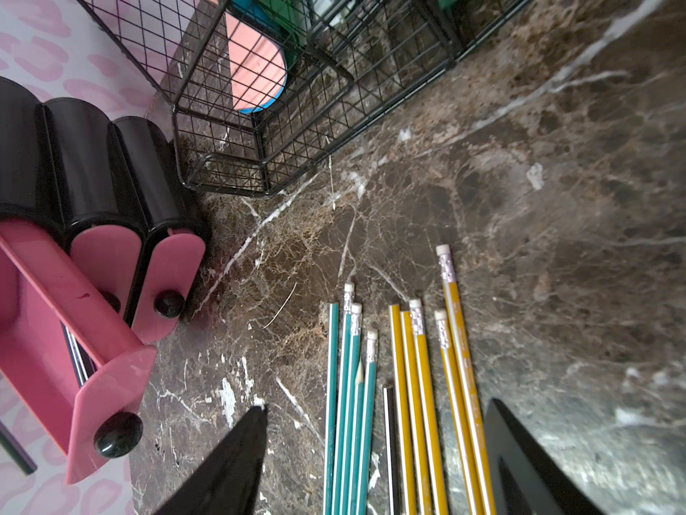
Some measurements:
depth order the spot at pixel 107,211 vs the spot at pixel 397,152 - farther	the spot at pixel 107,211
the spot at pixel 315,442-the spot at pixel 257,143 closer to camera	the spot at pixel 315,442
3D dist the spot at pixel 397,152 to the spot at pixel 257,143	0.153 metres
